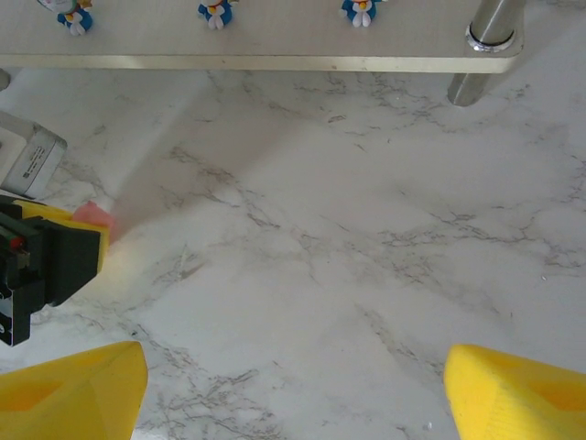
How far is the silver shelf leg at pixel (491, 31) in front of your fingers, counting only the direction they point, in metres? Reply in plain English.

0.19 m.

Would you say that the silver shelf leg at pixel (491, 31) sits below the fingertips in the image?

No.

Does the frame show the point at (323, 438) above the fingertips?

No.

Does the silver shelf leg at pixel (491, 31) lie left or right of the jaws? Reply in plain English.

Should be right.

